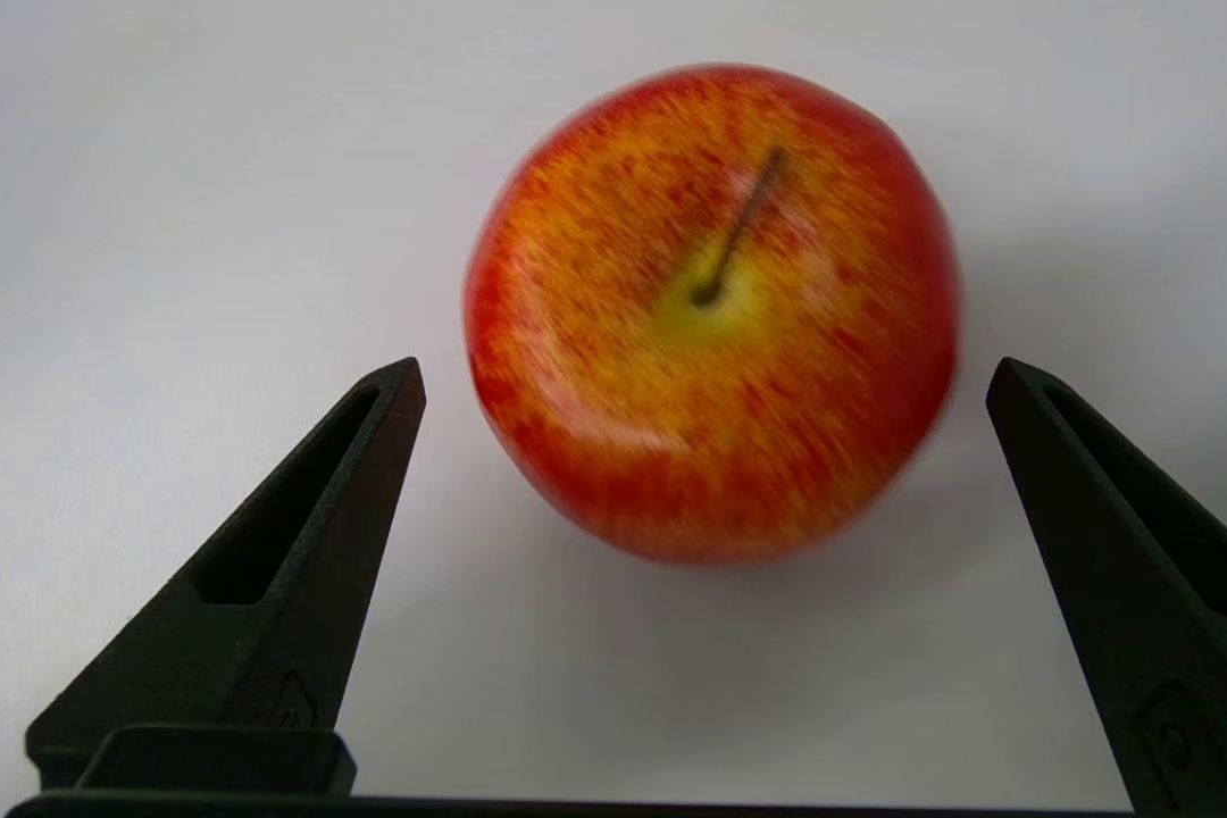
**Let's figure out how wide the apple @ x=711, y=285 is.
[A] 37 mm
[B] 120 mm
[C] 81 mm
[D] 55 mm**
C

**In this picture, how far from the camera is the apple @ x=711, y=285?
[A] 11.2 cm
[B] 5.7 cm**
A

